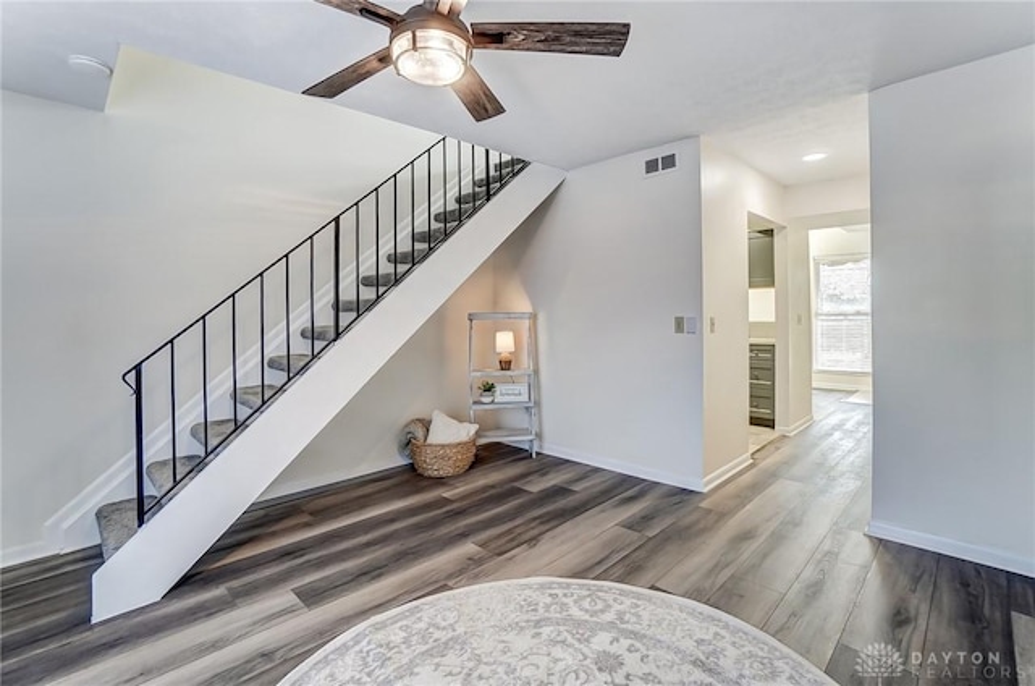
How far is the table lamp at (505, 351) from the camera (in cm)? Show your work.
Edge pixels: (505, 330), (505, 370)
Real size ≈ 37.3 cm
Apparent size = 370 - 330 = 40 px
Focal length ≈ 470 px
Depth = focal length * real size / apparent size = 470 * 37.3 / 40 = 438.3 cm
